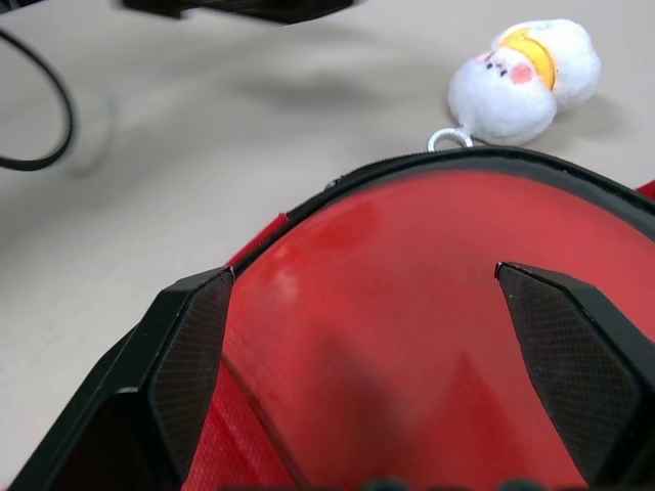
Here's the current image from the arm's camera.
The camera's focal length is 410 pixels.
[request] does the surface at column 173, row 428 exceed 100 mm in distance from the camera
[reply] No.
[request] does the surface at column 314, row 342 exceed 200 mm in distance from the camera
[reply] No.
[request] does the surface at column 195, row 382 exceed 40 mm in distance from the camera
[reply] Yes.
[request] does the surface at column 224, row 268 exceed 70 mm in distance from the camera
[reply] Yes.
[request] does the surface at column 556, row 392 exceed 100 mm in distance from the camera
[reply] No.
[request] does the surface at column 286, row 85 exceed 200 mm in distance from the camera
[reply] Yes.
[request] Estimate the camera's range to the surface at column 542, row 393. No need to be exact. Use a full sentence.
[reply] The distance from the camera to the surface at column 542, row 393 is 83 mm.
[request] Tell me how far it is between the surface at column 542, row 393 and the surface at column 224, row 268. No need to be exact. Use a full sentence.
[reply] The 3D distance between the surface at column 542, row 393 and the surface at column 224, row 268 comes to 76 mm.
